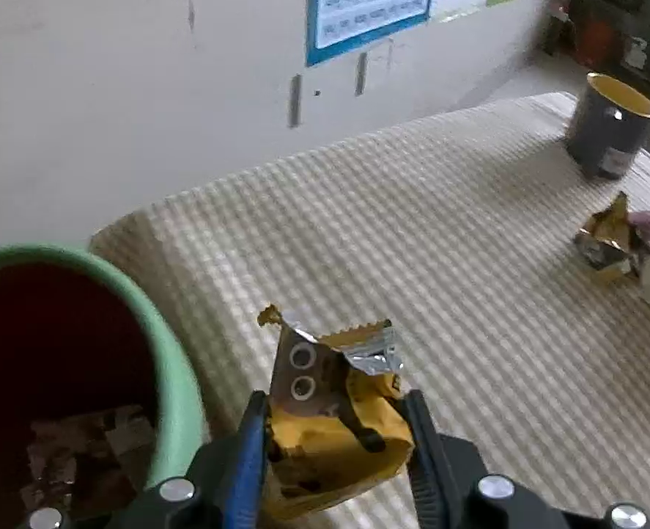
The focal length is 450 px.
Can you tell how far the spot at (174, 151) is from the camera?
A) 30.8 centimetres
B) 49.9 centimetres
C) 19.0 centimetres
B) 49.9 centimetres
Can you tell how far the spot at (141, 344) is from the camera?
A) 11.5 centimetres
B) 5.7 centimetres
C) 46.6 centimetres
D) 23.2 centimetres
D) 23.2 centimetres
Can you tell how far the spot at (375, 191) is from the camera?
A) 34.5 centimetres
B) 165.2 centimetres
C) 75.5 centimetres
A) 34.5 centimetres
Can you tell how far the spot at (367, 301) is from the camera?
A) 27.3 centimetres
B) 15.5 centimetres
A) 27.3 centimetres
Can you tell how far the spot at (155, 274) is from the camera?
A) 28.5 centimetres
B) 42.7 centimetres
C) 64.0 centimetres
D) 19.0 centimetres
A) 28.5 centimetres
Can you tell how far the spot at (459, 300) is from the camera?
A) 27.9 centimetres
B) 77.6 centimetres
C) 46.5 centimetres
A) 27.9 centimetres
